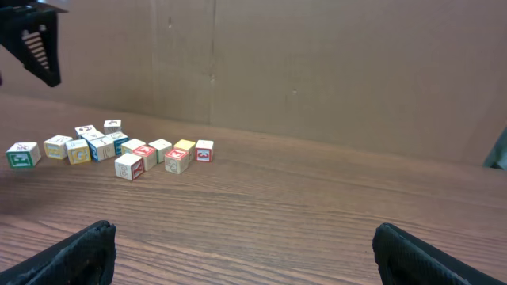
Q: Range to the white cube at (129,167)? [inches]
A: 15.6 inches
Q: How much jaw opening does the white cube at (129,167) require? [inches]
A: 1.6 inches
